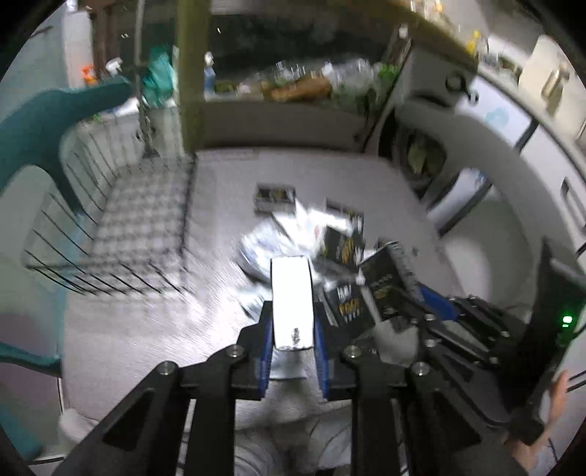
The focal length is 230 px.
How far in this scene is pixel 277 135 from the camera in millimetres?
869

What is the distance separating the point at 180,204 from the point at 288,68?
82.8 centimetres

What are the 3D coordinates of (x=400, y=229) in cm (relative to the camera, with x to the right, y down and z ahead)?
(20.1, -3.3, 37.8)

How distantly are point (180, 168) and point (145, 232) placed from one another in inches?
5.65

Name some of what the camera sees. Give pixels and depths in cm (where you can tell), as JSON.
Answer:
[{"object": "teal chair", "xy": [40, 121]}, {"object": "wire basket", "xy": [121, 227]}, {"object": "white table", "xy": [139, 330], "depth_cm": 20.9}, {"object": "washing machine", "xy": [432, 157], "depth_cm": 68.1}]

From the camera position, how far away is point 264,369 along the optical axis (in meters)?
0.07

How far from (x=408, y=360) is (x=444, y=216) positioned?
0.53m

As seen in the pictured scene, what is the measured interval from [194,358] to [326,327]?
18.7 cm

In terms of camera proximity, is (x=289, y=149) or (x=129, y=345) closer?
(x=129, y=345)

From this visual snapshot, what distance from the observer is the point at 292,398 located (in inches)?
8.14

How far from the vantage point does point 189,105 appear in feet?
1.36

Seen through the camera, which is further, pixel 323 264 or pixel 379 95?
pixel 379 95

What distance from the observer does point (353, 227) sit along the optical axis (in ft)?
0.97

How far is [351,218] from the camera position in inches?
11.94

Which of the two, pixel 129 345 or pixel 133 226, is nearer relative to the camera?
pixel 129 345

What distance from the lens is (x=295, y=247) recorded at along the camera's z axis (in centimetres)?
26.6

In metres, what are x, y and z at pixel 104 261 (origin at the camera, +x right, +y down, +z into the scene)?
(-0.268, 0.019, 0.241)

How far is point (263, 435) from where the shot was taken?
44.9 centimetres
